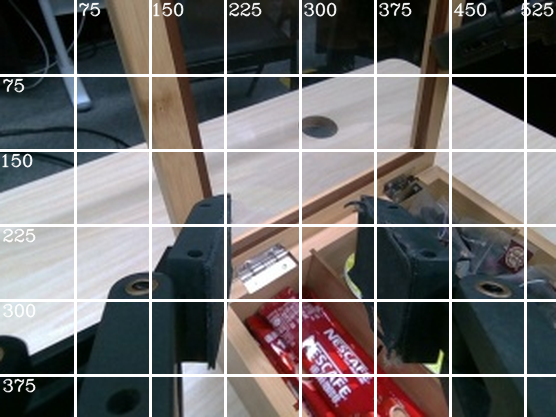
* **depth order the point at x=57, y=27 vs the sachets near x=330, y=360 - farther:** point at x=57, y=27
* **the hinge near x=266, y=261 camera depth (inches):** 9.6
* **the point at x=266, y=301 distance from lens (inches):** 9.9
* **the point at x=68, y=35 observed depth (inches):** 68.1
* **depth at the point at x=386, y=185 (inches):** 11.7
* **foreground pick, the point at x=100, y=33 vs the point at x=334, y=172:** point at x=334, y=172
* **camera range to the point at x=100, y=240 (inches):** 13.3
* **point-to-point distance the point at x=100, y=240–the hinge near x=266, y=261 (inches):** 7.1
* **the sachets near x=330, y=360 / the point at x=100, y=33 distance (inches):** 90.6
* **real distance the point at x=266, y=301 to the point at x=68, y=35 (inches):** 77.9
